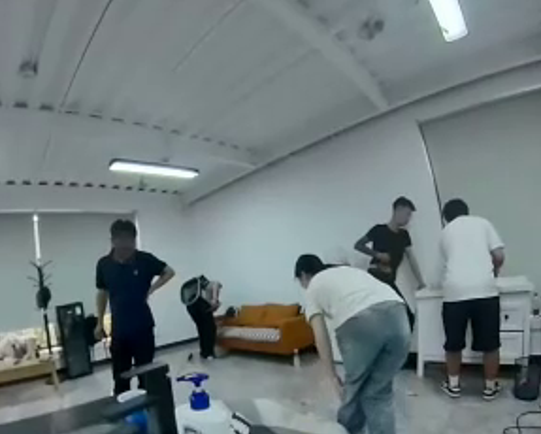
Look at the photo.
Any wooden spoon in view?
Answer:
no
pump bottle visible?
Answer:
yes
